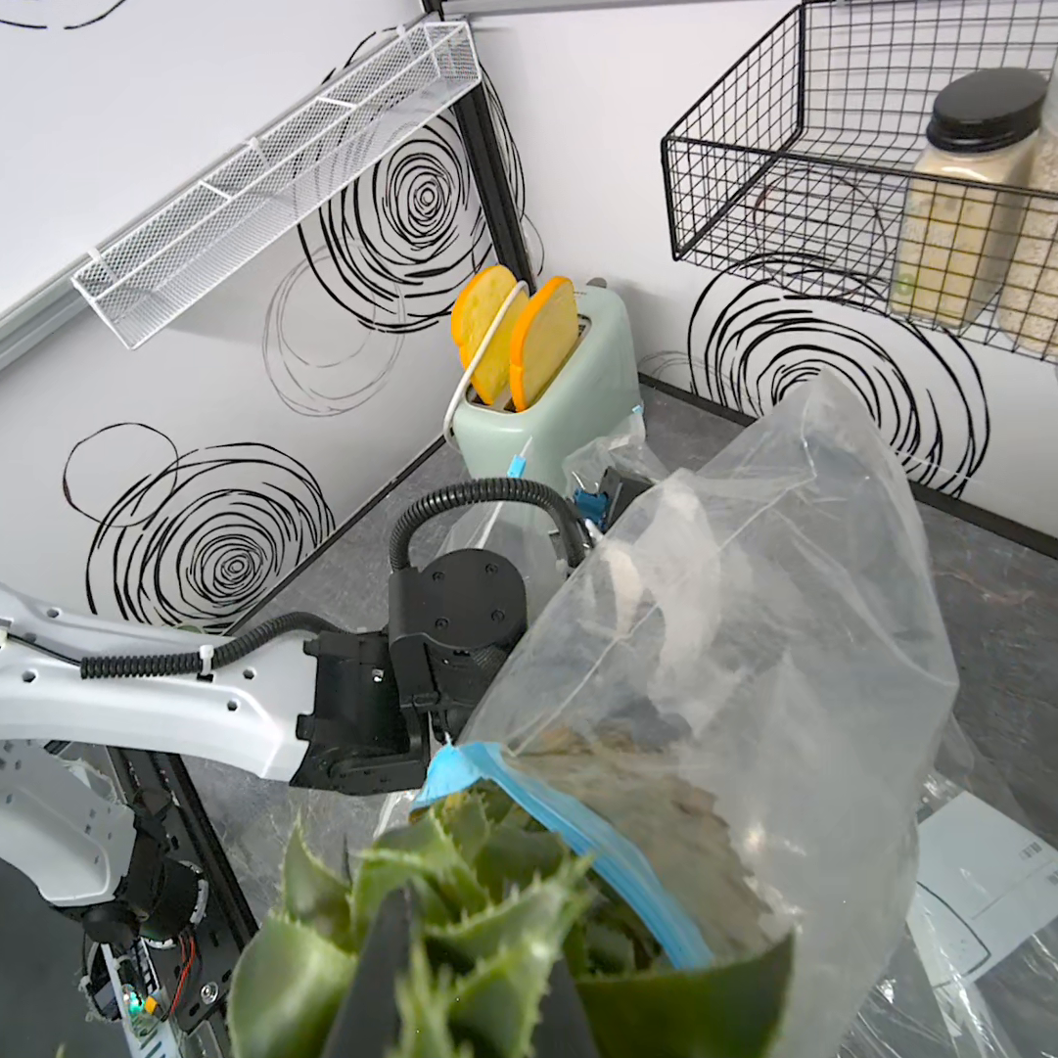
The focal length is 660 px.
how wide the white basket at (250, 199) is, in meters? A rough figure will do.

0.10

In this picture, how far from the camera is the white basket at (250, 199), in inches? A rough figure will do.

25

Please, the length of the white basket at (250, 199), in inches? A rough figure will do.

18

